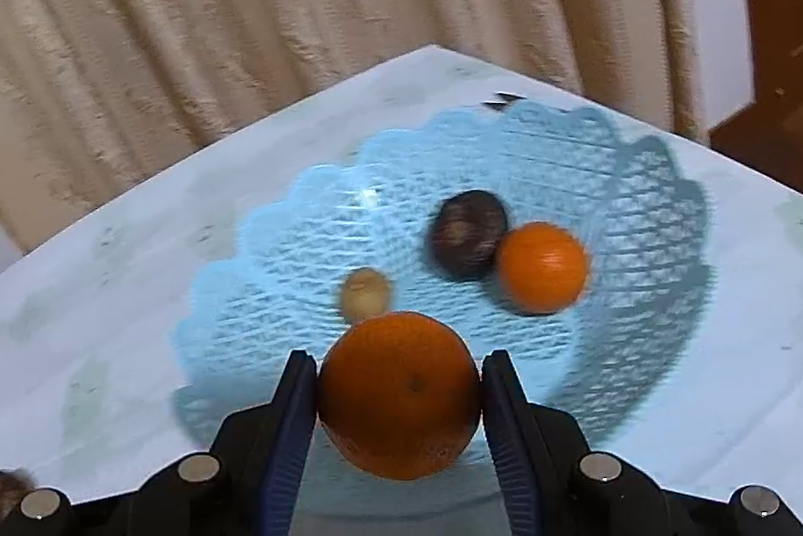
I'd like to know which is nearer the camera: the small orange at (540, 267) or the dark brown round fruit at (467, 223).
The small orange.
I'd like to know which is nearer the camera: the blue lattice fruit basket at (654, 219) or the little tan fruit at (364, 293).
The blue lattice fruit basket.
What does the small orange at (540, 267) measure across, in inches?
1.5 inches.
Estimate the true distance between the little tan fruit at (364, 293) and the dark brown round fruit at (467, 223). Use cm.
5.7 centimeters.
